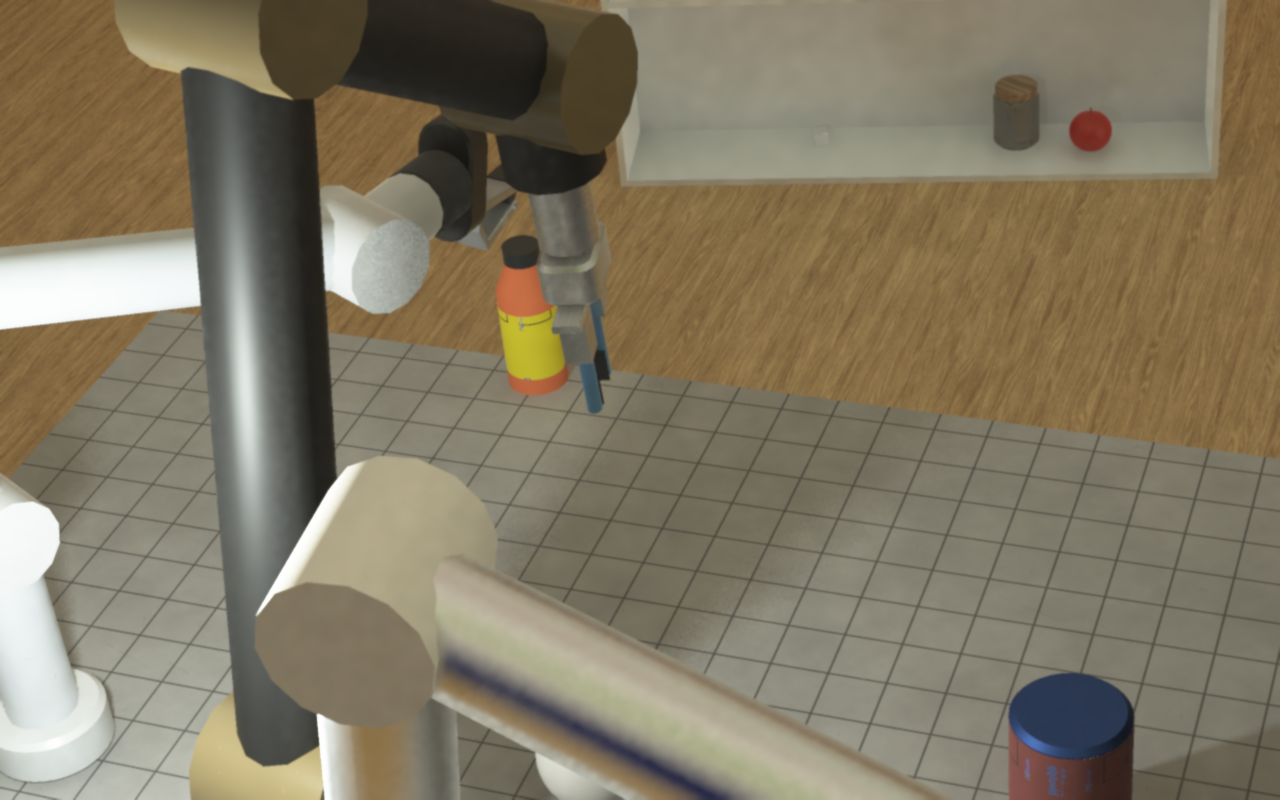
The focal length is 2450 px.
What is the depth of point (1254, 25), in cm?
390.3
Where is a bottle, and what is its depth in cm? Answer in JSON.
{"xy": [528, 322], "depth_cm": 192.7}
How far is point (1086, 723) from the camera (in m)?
1.446
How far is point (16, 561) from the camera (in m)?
1.554
